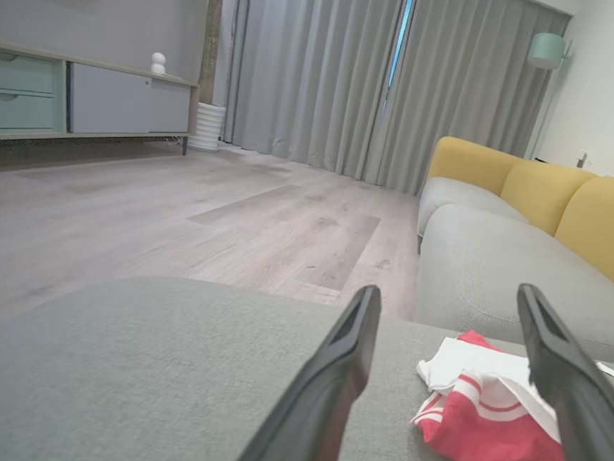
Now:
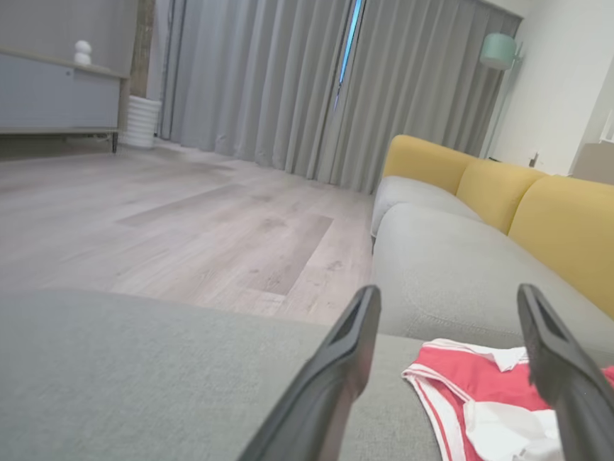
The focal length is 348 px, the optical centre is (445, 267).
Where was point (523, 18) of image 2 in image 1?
[573, 16]
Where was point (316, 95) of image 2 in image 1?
[366, 99]
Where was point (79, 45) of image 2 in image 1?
[155, 56]
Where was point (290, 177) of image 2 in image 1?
[340, 178]
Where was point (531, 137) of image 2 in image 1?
[579, 138]
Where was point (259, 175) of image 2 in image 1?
[312, 176]
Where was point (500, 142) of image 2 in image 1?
[547, 142]
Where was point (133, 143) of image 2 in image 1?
[200, 146]
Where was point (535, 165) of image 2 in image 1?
[584, 166]
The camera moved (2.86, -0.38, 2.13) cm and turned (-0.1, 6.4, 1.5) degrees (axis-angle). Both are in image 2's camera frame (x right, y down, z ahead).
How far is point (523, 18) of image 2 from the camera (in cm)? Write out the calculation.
Same point in image 1: (573, 16)
Lens distortion: too large to triangulate
Estimated depth: about 324.7 cm
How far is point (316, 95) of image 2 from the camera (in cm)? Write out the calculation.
Same point in image 1: (366, 99)
Lens distortion: small
With the camera's turn undone = (366, 99) rotated by (0.1, -6.4, -1.5) degrees = (319, 95)
Shift in x = 319 - 316 = 3 px, too small to triangulate
Estimated depth: about 320.5 cm
